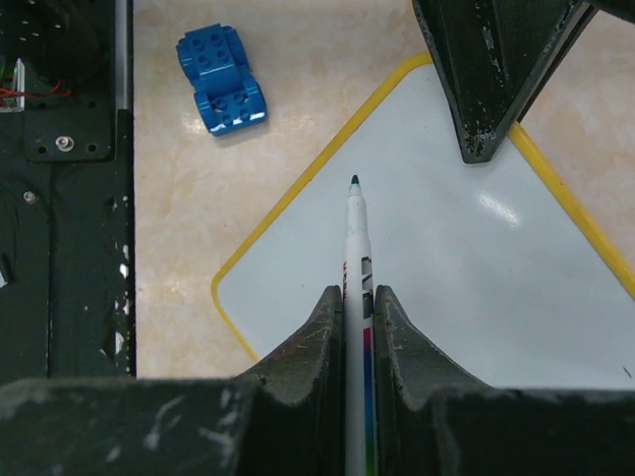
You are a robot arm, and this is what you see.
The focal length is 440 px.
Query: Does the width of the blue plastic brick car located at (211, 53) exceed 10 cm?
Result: Nope
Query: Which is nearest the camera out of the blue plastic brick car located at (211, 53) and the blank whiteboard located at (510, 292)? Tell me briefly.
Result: The nearer one is the blank whiteboard.
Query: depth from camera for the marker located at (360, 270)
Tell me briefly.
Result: 14.2 cm.
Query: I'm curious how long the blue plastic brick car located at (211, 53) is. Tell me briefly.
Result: That's around 9.0 cm.
